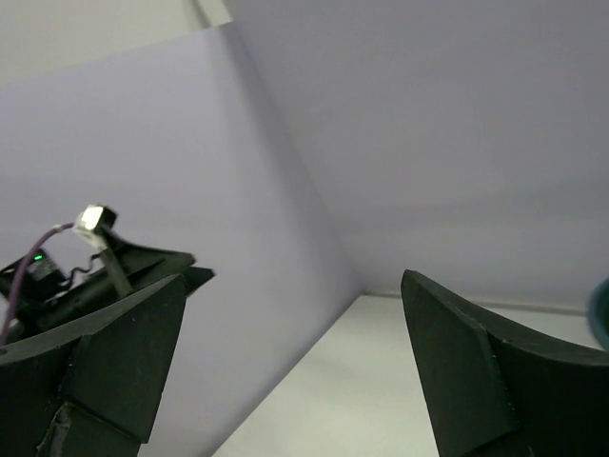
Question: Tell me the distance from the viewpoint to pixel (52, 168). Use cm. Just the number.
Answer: 74.5

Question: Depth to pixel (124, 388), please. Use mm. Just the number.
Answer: 99

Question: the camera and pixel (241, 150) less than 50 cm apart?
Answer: No

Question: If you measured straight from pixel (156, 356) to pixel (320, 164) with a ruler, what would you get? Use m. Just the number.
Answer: 1.028

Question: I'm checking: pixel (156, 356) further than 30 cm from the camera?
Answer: No

